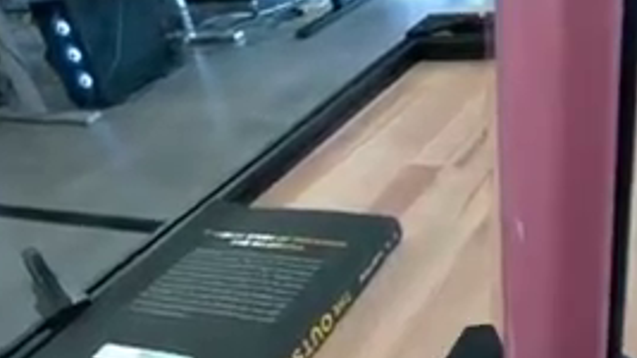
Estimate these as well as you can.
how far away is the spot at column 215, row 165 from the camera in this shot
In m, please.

Around 2.840 m

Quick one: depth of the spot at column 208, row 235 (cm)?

Around 51.9 cm

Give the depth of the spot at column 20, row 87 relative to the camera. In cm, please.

Around 380.4 cm

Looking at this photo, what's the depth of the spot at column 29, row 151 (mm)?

Around 3444 mm

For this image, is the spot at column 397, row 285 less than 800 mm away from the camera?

Yes

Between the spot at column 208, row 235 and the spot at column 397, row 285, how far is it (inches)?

Around 5.5 in

